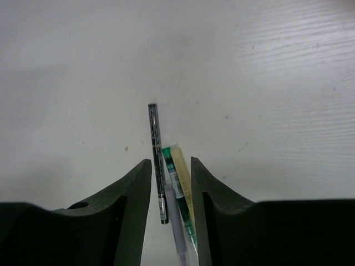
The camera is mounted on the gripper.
What is the depth gap between the gripper fingertips and the dark pen at column 153, row 133, along the approach direction only?
a. 5.0 cm
b. 8.4 cm
b.
How far does the pale yellow pen at column 181, row 162 sit to either side of the jaws, in cm?
Right: 0.8 cm
In a straight line, how far is the green pen at column 176, row 188 from the fingertips?
a. 10.7 cm
b. 1.4 cm
c. 2.7 cm
d. 5.4 cm
a.
Still short of the pale yellow pen at column 181, row 162 after the jaws advance 2 cm straight ahead?
a. No
b. Yes
b.
What's the sideways correction so the jaws line up with the dark pen at column 153, row 133?
a. right: 2.3 cm
b. left: 2.3 cm
b.
